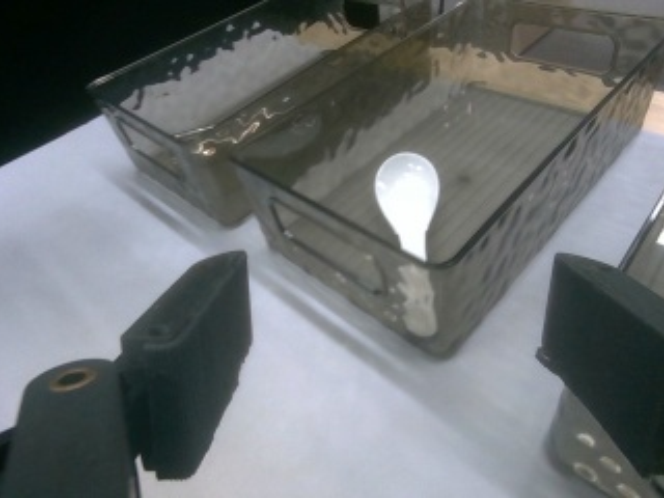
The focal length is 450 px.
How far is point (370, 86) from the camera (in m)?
0.321
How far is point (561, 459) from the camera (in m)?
0.187
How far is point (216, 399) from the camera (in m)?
0.076
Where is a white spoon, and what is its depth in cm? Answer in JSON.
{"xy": [407, 181], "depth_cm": 30.1}
